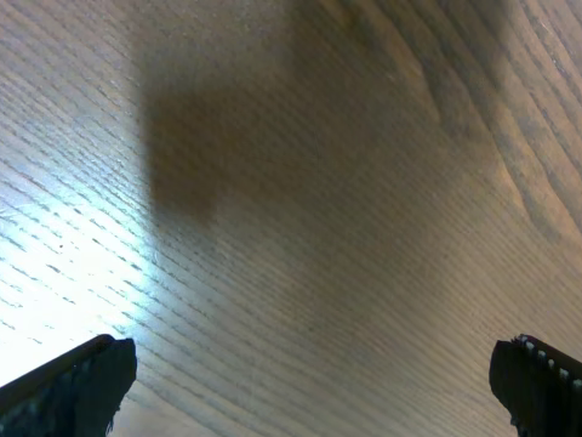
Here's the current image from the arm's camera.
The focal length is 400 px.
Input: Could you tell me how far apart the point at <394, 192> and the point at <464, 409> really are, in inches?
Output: around 5.6 in
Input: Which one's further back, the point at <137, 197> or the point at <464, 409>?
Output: the point at <464, 409>
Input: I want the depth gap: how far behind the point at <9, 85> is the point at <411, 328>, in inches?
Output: around 2.4 in
